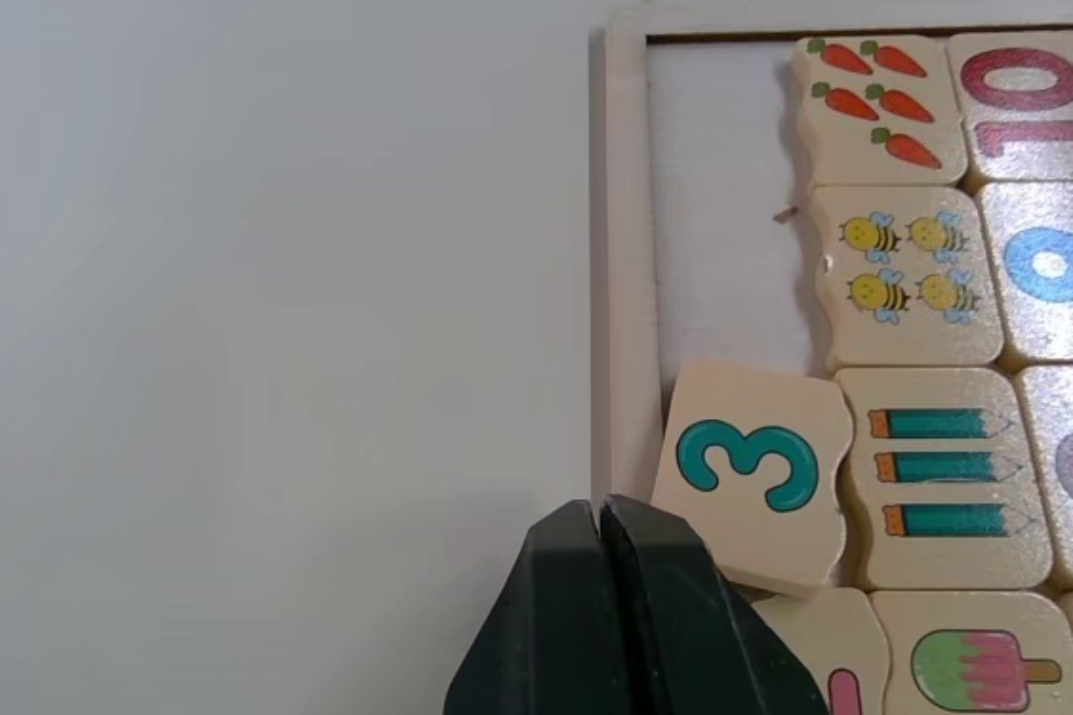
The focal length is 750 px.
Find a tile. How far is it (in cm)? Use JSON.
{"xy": [753, 437], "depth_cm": 11.8}
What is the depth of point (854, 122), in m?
0.14
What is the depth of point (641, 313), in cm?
12.9
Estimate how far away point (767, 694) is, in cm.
6.5
